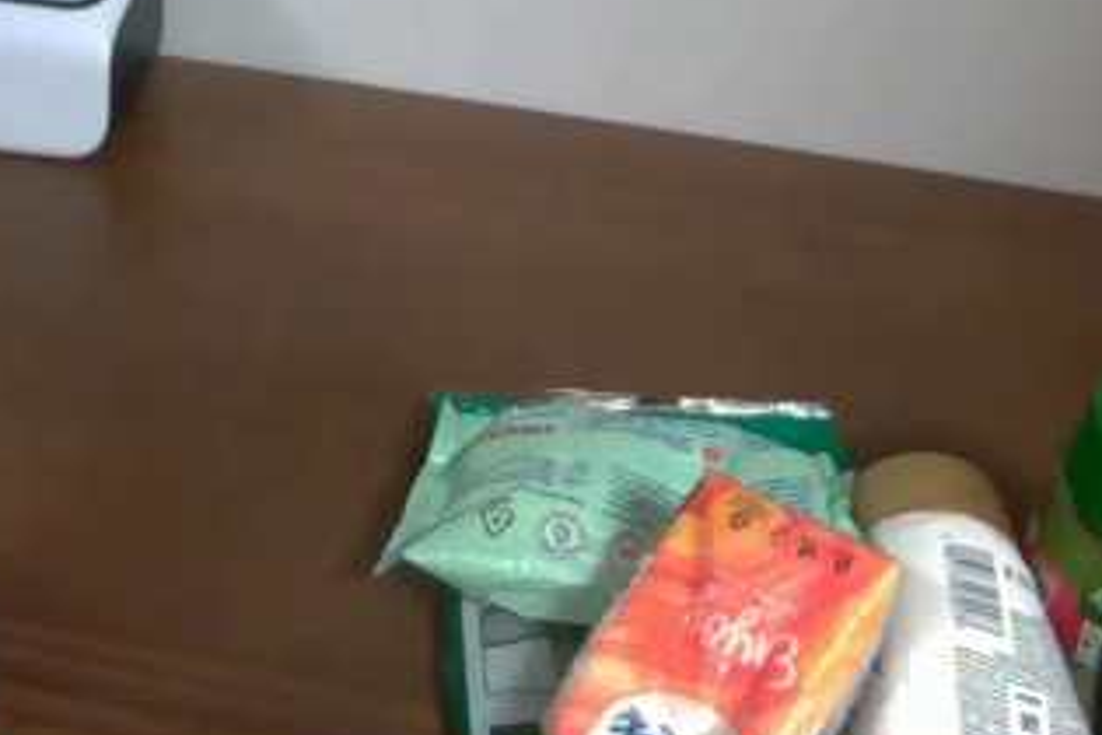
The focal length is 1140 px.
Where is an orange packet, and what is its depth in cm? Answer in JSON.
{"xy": [708, 691], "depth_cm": 24.5}
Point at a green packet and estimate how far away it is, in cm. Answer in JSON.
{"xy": [561, 477], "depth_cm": 31.2}
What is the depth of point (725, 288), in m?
0.490
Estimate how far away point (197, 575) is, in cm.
31.7
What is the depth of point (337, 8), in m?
0.612
